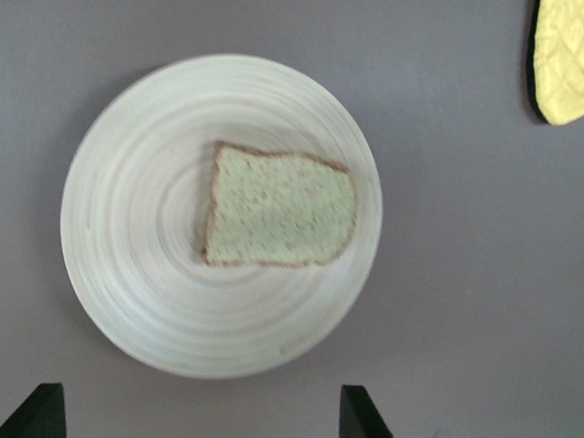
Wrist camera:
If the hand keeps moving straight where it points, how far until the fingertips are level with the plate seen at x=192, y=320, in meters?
0.298 m
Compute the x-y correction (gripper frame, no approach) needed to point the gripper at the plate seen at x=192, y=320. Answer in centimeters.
Left 2.9 cm, down 4.8 cm
